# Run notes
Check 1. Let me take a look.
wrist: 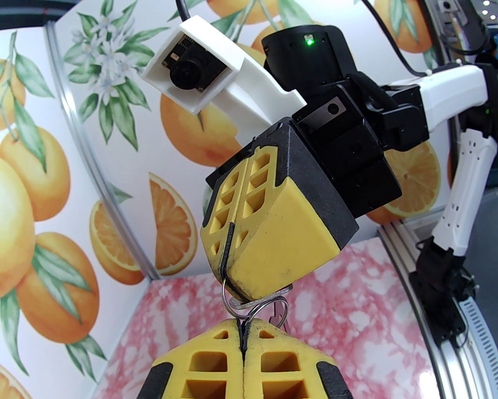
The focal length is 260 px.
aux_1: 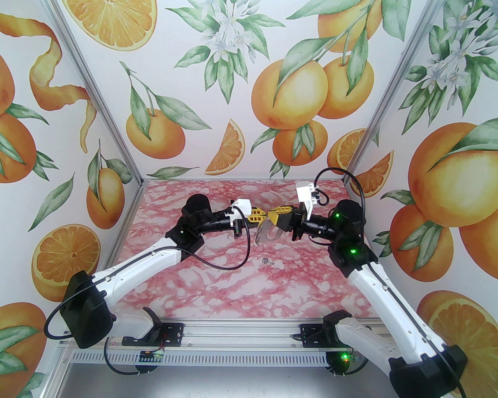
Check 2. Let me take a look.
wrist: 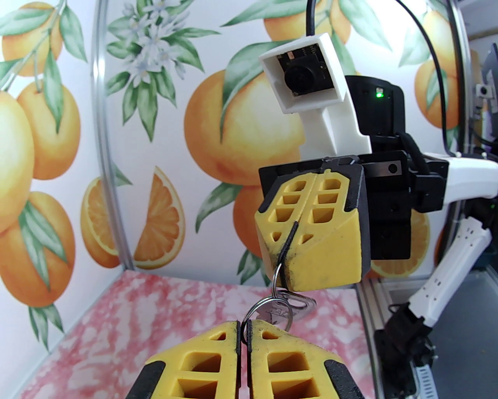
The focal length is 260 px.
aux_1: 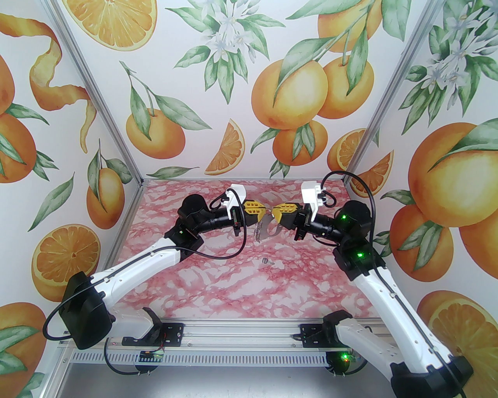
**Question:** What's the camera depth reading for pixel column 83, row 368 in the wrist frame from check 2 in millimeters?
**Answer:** about 387 millimetres

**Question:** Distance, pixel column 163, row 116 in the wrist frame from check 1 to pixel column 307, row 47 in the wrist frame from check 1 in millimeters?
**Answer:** about 502 millimetres

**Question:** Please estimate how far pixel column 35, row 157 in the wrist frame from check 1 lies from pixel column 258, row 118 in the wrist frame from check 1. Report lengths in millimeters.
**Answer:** about 617 millimetres

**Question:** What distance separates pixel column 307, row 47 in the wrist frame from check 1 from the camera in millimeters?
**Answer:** about 176 millimetres

